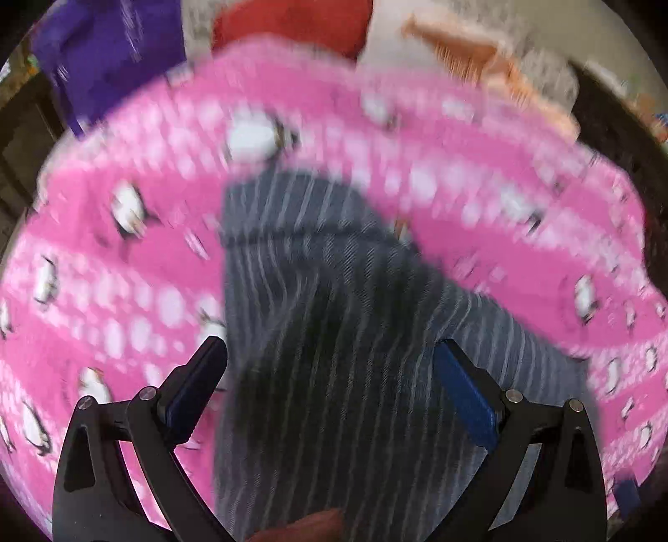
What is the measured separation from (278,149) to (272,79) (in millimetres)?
83

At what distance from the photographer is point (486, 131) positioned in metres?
0.198

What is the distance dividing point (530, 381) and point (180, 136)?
0.271 meters

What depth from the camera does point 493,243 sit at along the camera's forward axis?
139mm

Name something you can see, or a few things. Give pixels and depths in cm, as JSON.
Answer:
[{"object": "pink penguin-print bedsheet", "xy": [125, 267], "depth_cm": 13.4}]

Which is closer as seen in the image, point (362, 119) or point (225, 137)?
point (225, 137)

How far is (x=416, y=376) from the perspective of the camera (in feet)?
0.322

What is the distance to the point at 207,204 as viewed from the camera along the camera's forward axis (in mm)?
149

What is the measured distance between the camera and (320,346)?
0.321 ft

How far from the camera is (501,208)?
14.9cm

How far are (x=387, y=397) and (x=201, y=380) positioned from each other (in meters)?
0.072

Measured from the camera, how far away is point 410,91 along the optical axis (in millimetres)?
226

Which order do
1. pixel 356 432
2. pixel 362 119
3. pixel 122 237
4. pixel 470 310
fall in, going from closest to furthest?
pixel 356 432
pixel 470 310
pixel 122 237
pixel 362 119

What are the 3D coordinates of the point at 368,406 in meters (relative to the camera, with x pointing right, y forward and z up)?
(0.015, 0.091, -0.053)

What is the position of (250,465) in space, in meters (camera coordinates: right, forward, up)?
(-0.033, 0.079, -0.079)

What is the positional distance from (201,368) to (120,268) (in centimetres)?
11.7

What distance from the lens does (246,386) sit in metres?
0.095

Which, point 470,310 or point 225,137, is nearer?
point 470,310
